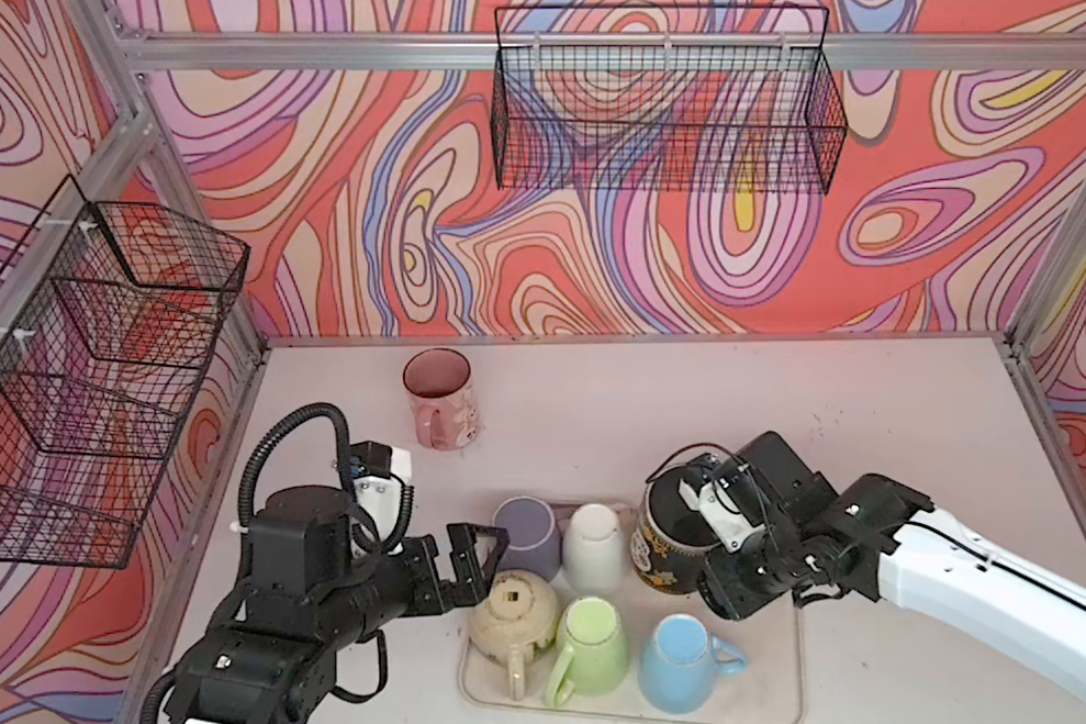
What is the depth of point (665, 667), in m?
0.804
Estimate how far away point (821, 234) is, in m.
1.136
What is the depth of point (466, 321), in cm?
124.7
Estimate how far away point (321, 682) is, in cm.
53.3
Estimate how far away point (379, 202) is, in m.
1.086
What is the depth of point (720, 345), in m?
1.247
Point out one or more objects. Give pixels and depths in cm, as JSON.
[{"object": "green mug", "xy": [592, 655], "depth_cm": 82.5}]
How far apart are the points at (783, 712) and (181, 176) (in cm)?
97.4
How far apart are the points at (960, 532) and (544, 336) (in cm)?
82.5
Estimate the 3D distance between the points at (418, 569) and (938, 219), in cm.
87.4
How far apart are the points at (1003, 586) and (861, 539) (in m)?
0.092
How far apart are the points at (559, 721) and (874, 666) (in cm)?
35.9
